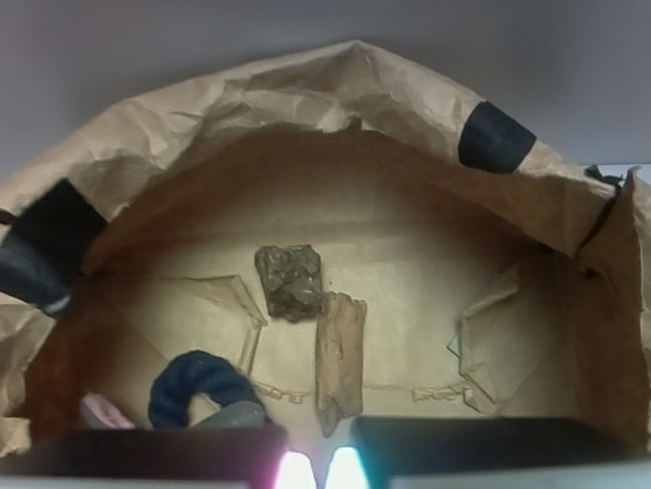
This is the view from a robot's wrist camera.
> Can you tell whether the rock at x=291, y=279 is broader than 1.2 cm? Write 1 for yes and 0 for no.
1
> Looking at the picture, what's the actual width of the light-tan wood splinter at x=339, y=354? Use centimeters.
2 cm
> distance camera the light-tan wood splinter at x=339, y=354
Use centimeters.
20 cm
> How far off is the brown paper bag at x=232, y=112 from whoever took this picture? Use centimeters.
13 cm
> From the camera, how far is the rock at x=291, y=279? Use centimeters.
21 cm
